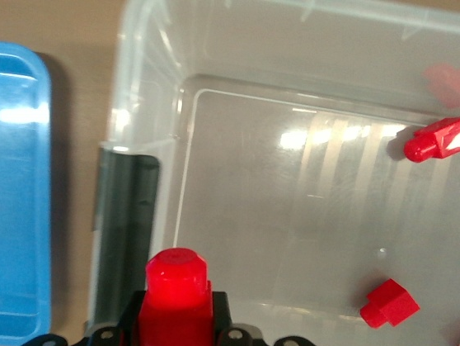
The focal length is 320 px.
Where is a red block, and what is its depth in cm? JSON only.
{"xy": [391, 305], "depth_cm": 35.8}
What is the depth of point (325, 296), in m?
0.387
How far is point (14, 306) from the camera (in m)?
0.384
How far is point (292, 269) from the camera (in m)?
0.378
